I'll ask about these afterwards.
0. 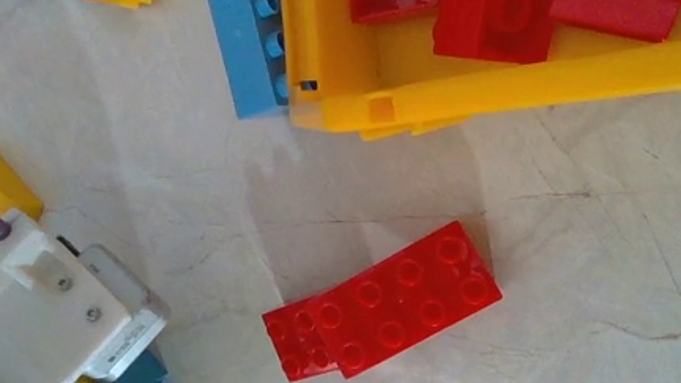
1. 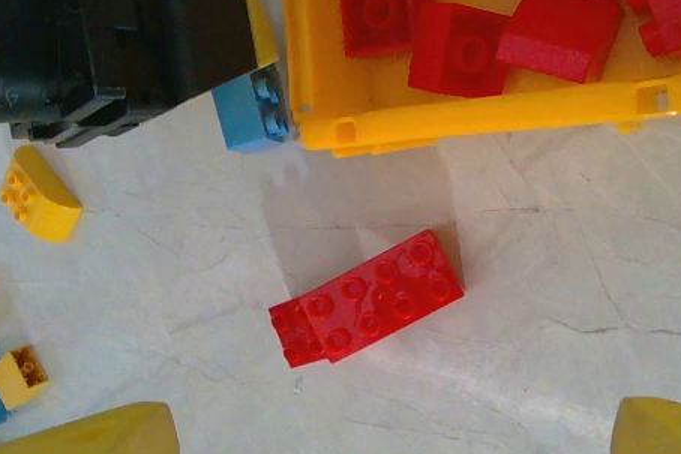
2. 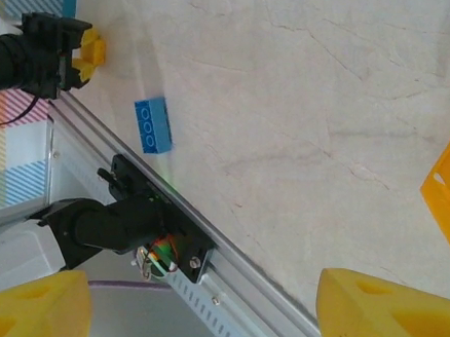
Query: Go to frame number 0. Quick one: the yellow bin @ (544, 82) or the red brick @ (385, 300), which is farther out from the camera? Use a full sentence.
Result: Depth comparison of the red brick @ (385, 300) and the yellow bin @ (544, 82): the farther is the red brick.
